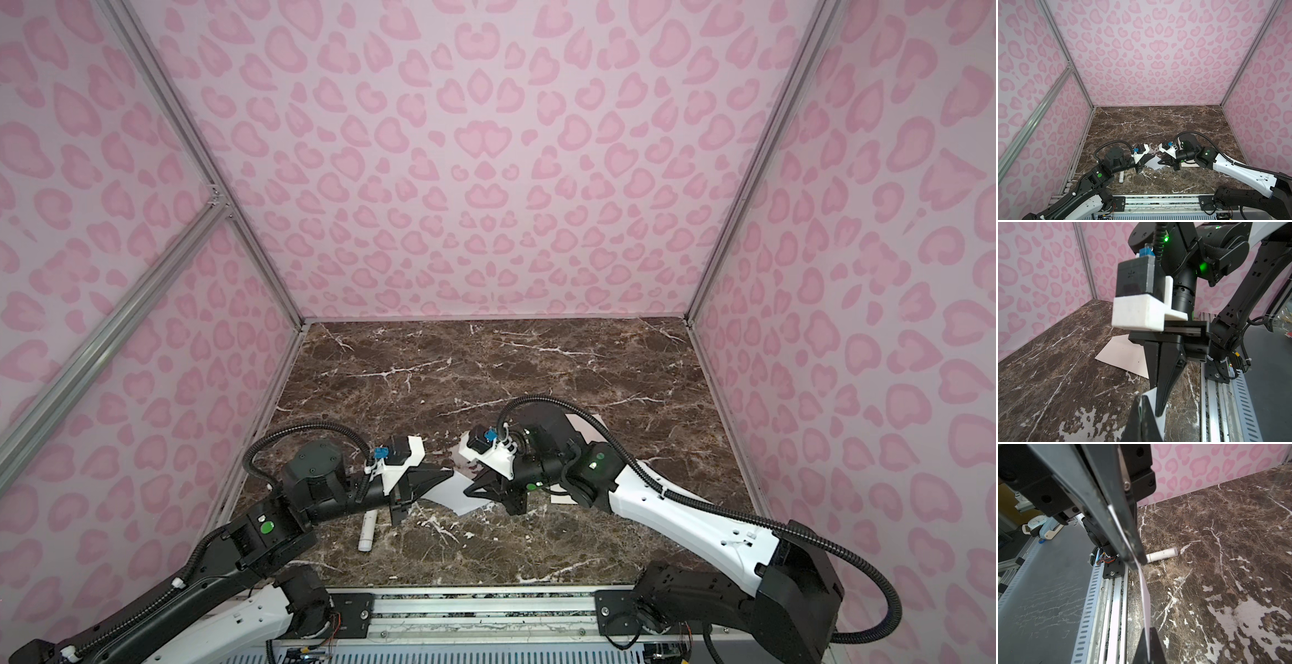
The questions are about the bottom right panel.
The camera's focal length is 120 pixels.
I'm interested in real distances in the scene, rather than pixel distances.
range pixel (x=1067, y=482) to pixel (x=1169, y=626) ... 11.5 inches.
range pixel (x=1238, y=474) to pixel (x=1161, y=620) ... 27.7 inches.
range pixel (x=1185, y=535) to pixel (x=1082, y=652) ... 16.0 inches.
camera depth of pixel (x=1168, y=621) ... 10.8 inches.
